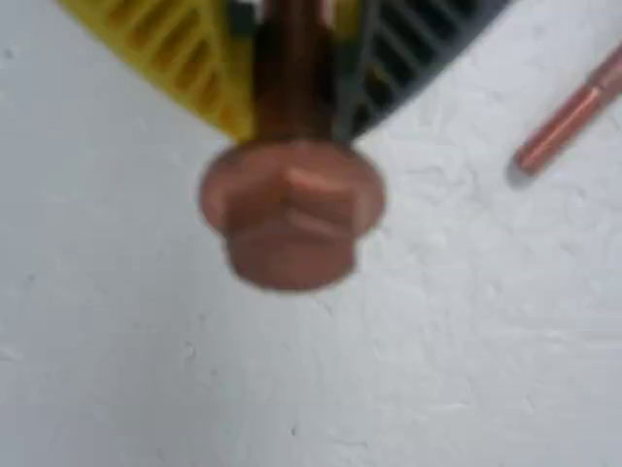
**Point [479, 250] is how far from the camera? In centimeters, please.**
Point [479, 250] appears at a camera distance of 25.9 cm.

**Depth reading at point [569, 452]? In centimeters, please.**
Point [569, 452] appears at a camera distance of 22.9 cm.

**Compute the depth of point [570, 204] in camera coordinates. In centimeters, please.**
The distance from the camera to point [570, 204] is 25.4 cm.

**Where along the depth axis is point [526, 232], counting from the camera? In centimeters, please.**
The photo places point [526, 232] at a depth of 25.6 cm.

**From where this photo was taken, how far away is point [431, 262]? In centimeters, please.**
Point [431, 262] sits 26.3 cm from the camera.

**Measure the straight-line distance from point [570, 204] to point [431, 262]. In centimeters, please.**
distance from point [570, 204] to point [431, 262] is roughly 8.5 cm

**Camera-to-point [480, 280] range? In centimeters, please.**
The depth of point [480, 280] is 25.5 cm.

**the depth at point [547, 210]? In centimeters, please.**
The depth of point [547, 210] is 25.6 cm.

